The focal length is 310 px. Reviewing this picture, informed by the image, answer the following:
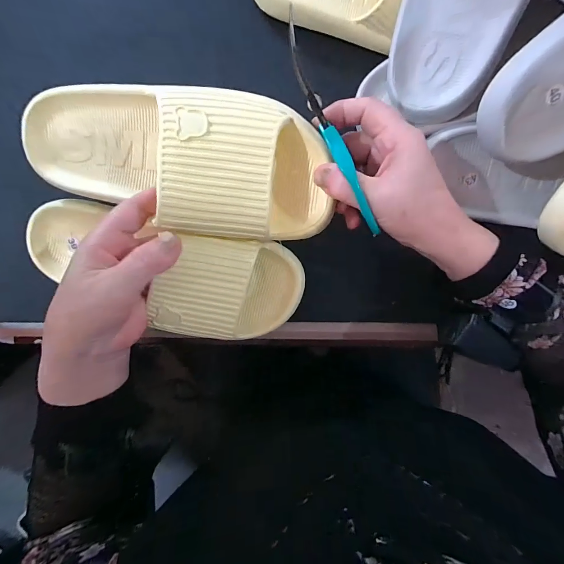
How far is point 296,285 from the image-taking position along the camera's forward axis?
0.285 metres

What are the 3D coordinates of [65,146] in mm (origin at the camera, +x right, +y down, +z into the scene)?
(-178, -111, 258)

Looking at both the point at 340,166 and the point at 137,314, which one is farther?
the point at 137,314

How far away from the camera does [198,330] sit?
26.9 cm

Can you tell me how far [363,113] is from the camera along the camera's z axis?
21.8 cm

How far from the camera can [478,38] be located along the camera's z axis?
0.240 metres

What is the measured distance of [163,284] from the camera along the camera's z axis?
24.2 centimetres

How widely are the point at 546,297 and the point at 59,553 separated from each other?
0.420 metres

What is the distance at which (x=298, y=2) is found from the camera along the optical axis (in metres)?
0.311

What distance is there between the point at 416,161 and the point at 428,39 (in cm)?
13.6

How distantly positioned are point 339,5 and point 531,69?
206 millimetres

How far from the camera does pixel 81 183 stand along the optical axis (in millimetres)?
259

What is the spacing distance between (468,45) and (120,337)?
14.02 inches

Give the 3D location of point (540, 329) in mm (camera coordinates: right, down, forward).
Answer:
(204, 38, 242)

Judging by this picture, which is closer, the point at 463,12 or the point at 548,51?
the point at 548,51

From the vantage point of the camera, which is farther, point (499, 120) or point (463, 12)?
point (463, 12)

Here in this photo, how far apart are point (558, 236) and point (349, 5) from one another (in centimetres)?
29.5

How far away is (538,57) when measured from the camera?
0.199 m

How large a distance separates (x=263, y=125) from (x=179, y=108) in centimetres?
5.6

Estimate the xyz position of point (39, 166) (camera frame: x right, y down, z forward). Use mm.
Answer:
(-203, -97, 263)

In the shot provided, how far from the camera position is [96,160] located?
257 millimetres
